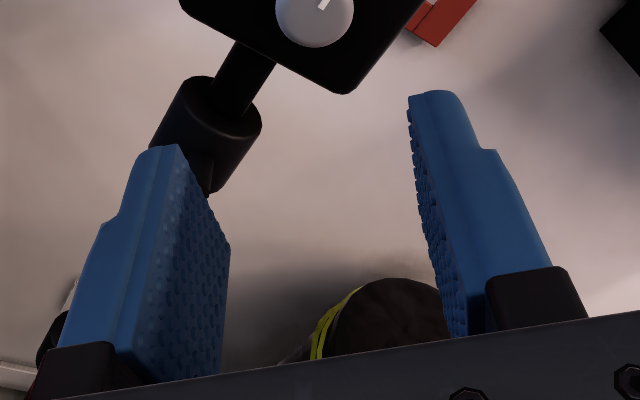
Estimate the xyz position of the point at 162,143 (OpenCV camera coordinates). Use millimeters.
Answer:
(-73, -26, 250)

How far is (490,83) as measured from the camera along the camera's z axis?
55.3 centimetres

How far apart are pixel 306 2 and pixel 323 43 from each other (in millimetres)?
16

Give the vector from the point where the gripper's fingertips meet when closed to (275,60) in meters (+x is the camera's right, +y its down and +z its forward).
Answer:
(-0.015, -0.050, 0.083)

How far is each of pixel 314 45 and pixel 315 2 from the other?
0.050 feet

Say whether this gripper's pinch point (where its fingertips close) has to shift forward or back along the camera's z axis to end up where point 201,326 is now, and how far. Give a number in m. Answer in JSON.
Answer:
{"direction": "back", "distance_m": 0.018}

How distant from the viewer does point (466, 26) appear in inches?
19.96

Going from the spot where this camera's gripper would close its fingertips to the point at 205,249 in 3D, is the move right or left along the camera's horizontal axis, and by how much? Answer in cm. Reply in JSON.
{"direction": "left", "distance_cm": 2.3}

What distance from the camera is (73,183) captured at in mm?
616

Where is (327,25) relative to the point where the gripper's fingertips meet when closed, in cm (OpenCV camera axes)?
(0.5, -5.3, 4.9)

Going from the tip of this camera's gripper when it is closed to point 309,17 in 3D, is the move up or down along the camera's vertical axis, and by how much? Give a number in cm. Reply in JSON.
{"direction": "up", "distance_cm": 5.5}

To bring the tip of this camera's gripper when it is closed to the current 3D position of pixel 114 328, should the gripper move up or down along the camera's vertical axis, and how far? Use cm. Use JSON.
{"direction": "down", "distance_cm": 2.5}

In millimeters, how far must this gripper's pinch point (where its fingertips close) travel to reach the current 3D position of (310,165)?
487

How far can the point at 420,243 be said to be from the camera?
2.379ft

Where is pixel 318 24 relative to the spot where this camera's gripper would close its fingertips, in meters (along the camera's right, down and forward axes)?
(0.002, -0.053, 0.048)

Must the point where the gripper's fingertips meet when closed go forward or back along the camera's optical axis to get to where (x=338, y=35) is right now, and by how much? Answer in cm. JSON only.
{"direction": "forward", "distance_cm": 5.2}

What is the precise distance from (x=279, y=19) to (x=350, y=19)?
0.077 feet

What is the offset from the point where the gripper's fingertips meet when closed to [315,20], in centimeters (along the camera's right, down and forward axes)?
(0.1, -5.4, 4.7)

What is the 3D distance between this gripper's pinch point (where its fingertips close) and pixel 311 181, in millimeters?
504

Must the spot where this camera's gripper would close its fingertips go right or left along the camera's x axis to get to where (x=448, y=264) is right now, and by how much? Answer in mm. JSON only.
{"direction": "right", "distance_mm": 24}
